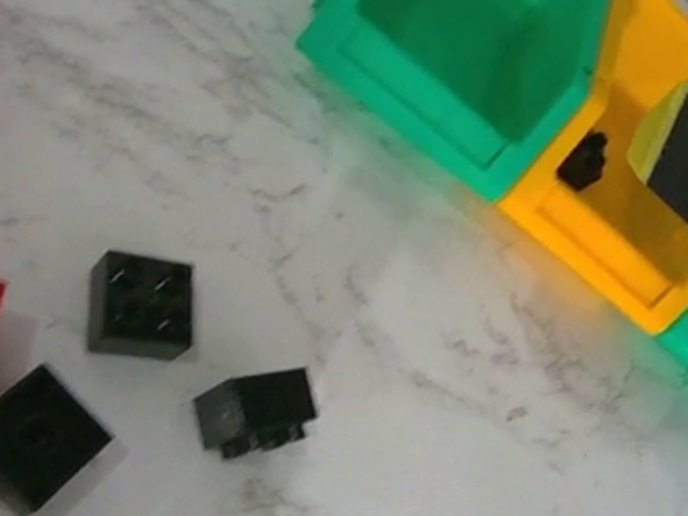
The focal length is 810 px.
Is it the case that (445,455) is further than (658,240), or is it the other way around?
(658,240)

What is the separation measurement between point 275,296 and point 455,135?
11.7 centimetres

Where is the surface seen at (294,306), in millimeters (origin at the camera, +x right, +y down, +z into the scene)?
(-20, 20, 335)

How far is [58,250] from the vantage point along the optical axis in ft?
0.948

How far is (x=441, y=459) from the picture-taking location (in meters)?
0.349

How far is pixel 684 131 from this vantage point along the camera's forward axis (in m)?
0.245

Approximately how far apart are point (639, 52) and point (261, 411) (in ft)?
1.150

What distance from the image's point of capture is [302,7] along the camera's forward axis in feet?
1.329

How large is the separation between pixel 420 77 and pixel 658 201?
0.657ft

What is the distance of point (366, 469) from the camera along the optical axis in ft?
1.068

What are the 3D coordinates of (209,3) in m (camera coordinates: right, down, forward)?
(-0.060, -0.115, 0.371)

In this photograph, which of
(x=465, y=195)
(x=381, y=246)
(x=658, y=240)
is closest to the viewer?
(x=381, y=246)

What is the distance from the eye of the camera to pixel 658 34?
47.7 cm

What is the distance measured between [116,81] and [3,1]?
0.049 m

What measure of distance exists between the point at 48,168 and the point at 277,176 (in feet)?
0.320

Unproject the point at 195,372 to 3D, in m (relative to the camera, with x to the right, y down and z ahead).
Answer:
(-0.054, 0.042, 0.300)

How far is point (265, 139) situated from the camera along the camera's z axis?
0.360 meters

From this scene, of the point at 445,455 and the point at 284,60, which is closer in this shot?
the point at 445,455

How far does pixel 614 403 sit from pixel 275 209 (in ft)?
0.708

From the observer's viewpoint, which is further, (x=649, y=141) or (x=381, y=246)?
(x=381, y=246)

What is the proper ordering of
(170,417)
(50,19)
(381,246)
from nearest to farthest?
(170,417), (50,19), (381,246)

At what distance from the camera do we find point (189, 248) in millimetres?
318

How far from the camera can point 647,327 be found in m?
0.420
